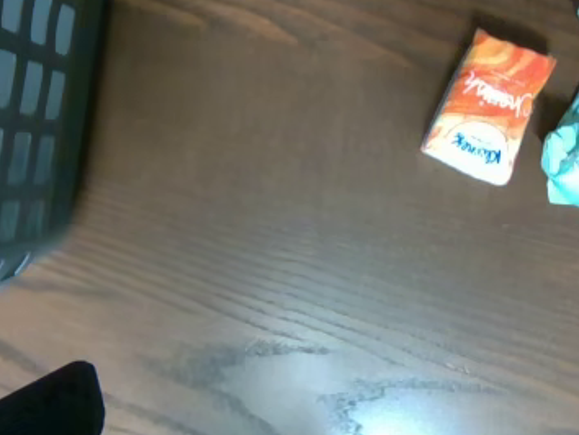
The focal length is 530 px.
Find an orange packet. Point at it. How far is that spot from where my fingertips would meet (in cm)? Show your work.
Where the fingertips would meet: pixel (348, 393), depth ≈ 9.5 cm
Orange packet: pixel (475, 136), depth ≈ 28.6 cm
Forward = object depth - fingertip depth = 28.6 - 9.5 = 19.1 cm
Right of the fingertips ≈ 6.6 cm
Down from the fingertips ≈ -7.1 cm
Total distance = √(forward² + right² + down²) = √(19.1² + 6.6² + (-7.1)²) = 21.4 cm
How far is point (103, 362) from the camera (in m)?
0.345
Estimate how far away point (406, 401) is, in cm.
32.6
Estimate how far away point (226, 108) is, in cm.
33.4
